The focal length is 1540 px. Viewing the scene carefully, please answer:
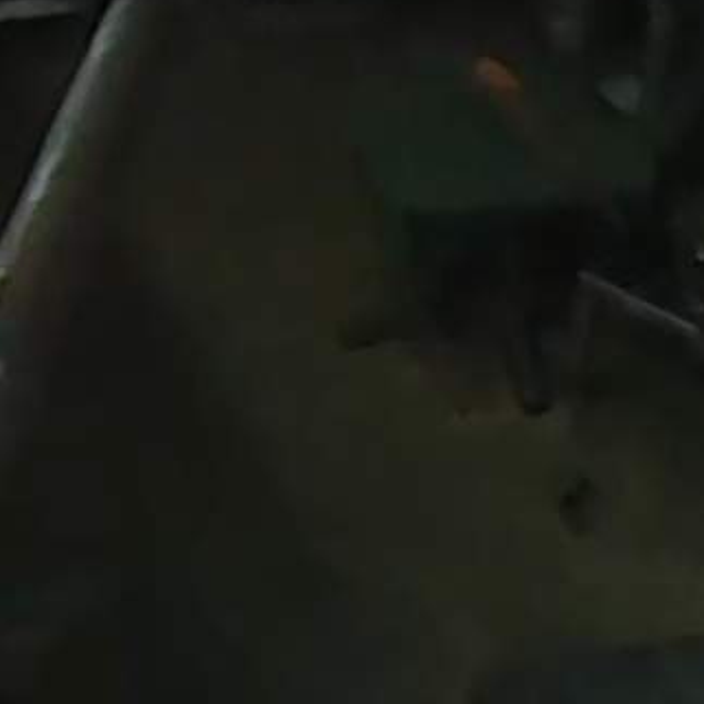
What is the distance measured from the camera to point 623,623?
2013mm

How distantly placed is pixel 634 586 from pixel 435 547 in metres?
0.272

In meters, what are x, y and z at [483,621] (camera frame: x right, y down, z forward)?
(0.169, 0.347, 1.959)

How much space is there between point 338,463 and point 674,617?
0.494 meters

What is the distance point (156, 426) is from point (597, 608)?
623mm

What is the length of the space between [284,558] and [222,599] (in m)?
0.111

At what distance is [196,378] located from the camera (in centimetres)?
200.3

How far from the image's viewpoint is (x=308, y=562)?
192.5cm

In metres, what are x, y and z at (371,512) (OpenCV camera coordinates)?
(0.026, 0.213, 2.041)

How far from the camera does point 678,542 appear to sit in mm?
2117

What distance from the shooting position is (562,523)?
85.31 inches

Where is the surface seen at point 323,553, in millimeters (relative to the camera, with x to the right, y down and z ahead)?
(-36, 258, 1956)

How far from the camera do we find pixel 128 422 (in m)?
1.957

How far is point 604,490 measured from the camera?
7.237 feet

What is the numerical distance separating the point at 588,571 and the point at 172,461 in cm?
58.1

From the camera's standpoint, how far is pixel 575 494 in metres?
2.192

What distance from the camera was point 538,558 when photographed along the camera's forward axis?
2.053 metres
